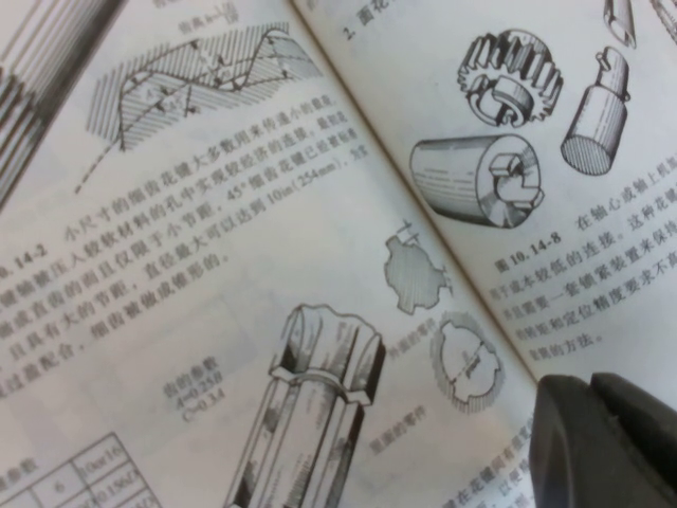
* **depth at the spot at x=535, y=178:** 12.4 cm.
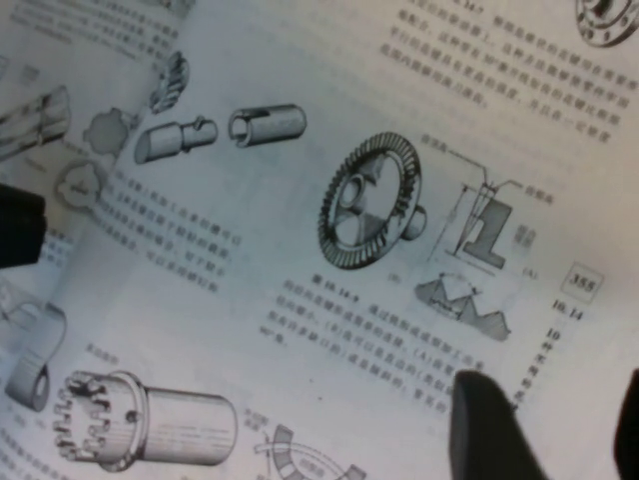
* **depth at the spot at x=370, y=92:** 16.7 cm.
